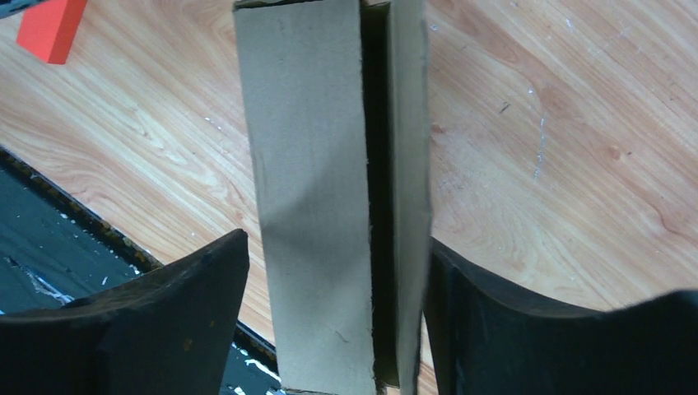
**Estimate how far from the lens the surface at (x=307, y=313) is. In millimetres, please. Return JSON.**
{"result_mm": 159}

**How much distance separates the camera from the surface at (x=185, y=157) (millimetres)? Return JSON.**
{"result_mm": 249}

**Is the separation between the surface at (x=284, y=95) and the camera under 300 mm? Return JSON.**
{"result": true}

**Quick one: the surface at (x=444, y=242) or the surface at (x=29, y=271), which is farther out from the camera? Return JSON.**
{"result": "surface at (x=29, y=271)"}

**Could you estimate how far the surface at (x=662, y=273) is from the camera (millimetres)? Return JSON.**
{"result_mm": 227}

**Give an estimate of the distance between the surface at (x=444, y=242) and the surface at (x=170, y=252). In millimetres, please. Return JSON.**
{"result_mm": 205}

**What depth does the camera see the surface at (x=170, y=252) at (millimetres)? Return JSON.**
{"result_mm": 270}

